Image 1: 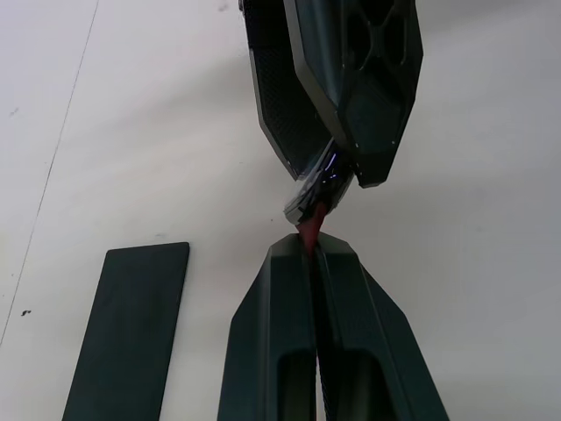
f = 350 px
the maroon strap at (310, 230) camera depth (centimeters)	8.5
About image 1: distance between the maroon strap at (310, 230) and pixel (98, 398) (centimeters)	17.5
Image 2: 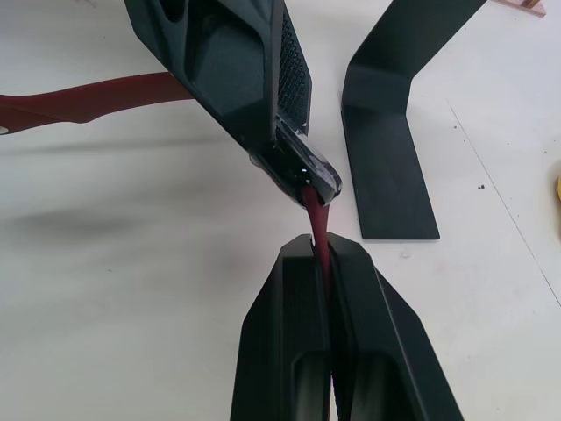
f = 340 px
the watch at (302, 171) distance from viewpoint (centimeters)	7.8
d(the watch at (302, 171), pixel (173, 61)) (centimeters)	3.4
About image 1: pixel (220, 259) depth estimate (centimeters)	19.5
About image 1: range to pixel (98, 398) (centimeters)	18.5
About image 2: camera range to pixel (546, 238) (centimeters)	25.0
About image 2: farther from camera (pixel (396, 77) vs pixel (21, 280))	pixel (396, 77)
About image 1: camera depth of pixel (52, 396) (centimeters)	20.0
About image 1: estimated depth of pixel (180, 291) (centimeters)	19.4
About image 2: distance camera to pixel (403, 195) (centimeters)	21.7
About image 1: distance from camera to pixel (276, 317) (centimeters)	6.1
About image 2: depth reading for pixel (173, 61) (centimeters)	6.2
